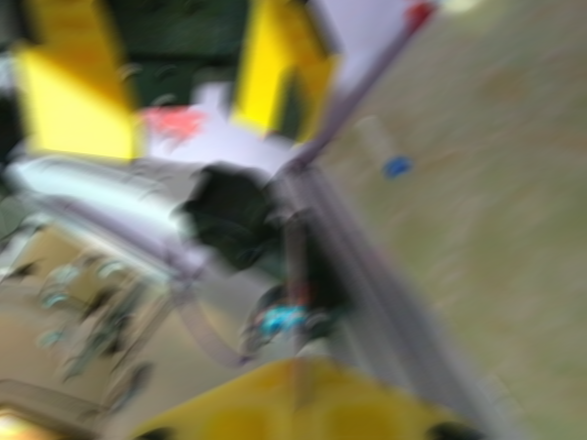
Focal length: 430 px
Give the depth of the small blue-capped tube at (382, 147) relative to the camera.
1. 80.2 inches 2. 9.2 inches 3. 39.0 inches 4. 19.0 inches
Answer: 4
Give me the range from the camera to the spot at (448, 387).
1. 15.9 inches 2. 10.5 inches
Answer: 2
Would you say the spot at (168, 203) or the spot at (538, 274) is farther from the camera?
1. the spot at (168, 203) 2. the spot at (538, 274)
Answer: 1
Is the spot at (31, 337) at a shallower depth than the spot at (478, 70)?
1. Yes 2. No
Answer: 2
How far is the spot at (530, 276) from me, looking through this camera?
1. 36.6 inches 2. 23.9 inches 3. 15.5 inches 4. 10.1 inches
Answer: 4
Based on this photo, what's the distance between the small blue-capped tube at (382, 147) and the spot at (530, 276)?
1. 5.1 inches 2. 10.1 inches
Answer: 2
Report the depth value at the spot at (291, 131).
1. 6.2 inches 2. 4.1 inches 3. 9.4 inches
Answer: 1
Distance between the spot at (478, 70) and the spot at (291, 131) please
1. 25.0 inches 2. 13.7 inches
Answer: 2
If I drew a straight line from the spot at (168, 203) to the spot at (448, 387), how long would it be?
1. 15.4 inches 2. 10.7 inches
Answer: 2
